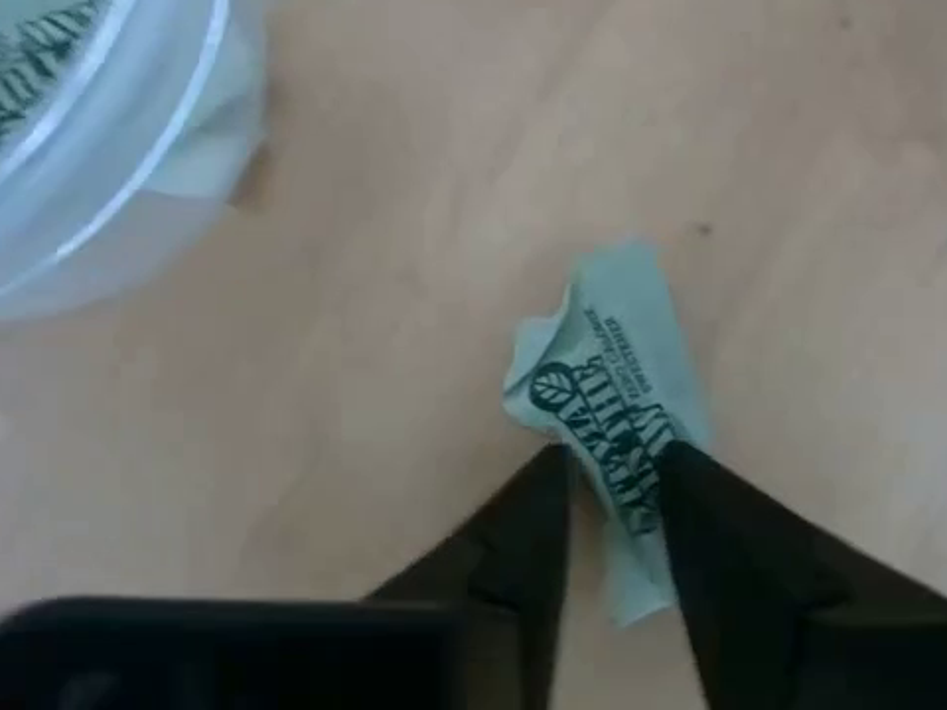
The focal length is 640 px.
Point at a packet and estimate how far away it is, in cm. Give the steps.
Location: (614, 444)
Endpoints: (567, 287), (669, 606)
Size in the image = √((669 - 567)² + (606 - 287)²) = 335 px
Actual size ≈ 5.2 cm
Distance from the camera = focal length × actual size / size in the image = 640 × 5.2 / 335 = 9.9 cm
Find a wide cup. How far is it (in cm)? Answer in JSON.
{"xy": [38, 146], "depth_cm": 9.8}
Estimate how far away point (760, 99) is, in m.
0.105
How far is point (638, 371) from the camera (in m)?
0.098
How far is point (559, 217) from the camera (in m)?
0.105
